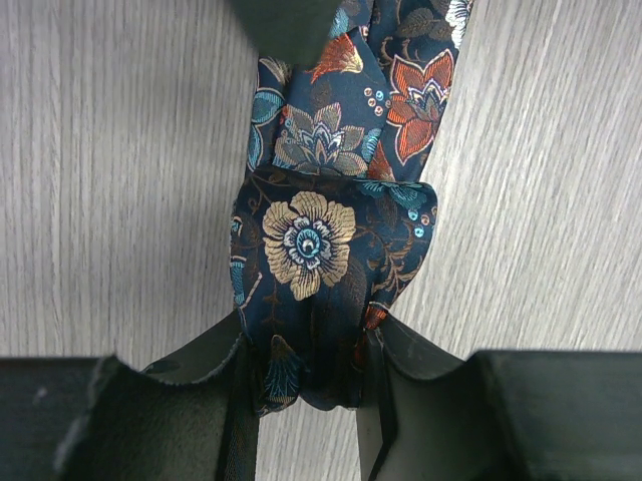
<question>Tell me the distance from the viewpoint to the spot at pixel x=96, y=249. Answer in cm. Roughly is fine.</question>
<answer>15</answer>
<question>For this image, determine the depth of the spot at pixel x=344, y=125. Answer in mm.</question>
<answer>130</answer>
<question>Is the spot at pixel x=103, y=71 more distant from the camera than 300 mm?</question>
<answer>No.</answer>
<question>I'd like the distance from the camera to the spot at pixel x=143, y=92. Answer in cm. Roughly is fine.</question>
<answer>14</answer>
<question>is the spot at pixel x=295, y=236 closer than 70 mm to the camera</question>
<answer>No.</answer>
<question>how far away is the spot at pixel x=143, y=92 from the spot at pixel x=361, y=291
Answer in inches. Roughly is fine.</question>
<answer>4</answer>
